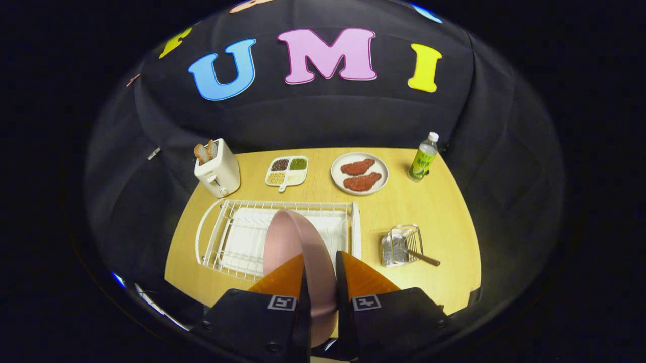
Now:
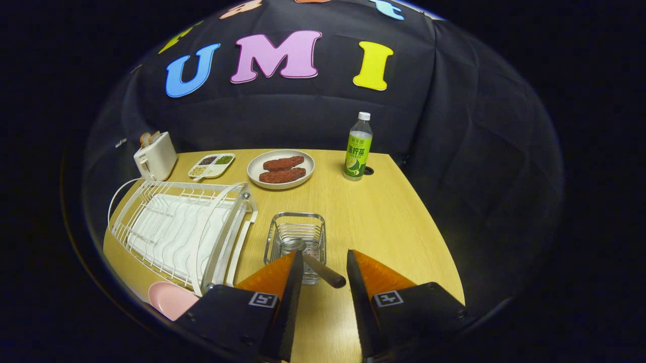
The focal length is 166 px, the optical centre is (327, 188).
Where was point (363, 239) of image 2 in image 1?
[428, 235]
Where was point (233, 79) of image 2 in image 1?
[288, 80]
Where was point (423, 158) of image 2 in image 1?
[461, 150]
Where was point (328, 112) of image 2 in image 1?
[387, 112]
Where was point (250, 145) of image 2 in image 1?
[312, 144]
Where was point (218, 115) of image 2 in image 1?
[275, 117]
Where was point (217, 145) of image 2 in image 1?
[277, 145]
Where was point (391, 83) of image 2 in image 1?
[440, 85]
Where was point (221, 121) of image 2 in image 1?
[279, 122]
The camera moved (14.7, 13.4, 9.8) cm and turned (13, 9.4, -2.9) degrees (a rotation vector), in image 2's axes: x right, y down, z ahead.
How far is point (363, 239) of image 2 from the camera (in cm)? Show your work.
Same point in image 1: (428, 235)
Lens distortion: too large to triangulate
Estimated depth ≈ 29.3 cm
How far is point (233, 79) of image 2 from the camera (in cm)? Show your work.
Same point in image 1: (288, 80)
Lens distortion: too large to triangulate
Estimated depth ≈ 40.7 cm
